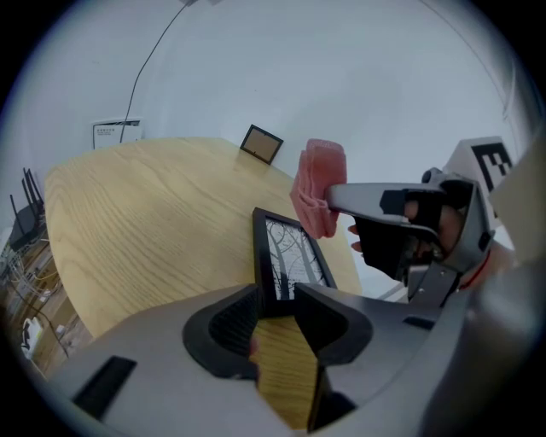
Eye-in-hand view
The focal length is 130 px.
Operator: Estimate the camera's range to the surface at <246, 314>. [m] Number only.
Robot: 0.075
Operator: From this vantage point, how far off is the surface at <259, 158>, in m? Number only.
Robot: 0.504
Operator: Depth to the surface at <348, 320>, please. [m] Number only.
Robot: 0.043
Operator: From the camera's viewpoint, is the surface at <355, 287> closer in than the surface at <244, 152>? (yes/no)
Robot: Yes
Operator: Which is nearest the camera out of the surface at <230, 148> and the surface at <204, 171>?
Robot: surface at <204, 171>
